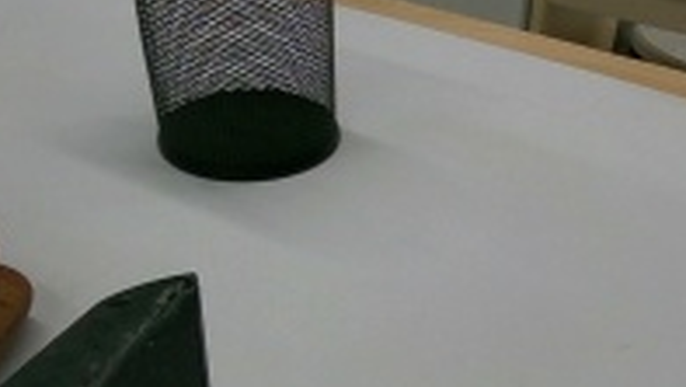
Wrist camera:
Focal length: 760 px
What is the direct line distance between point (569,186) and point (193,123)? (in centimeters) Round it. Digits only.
16
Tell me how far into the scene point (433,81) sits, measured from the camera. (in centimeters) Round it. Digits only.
43
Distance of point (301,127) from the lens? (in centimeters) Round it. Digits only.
33
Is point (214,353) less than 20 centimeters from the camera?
No.
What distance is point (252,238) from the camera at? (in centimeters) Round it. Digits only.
30
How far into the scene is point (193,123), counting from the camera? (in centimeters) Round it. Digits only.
33
